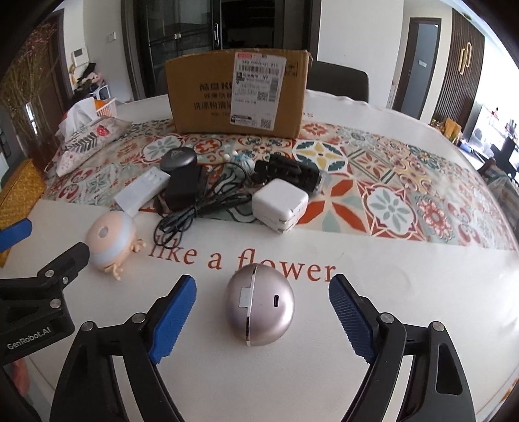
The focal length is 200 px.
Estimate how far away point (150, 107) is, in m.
0.501
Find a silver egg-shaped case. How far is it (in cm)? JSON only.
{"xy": [259, 308], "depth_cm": 12.5}
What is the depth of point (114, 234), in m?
0.158
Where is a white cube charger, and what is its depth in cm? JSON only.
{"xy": [281, 206], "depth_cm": 18.2}
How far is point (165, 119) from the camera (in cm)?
41.0
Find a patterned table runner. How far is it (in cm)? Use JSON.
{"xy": [389, 182], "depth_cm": 26.0}
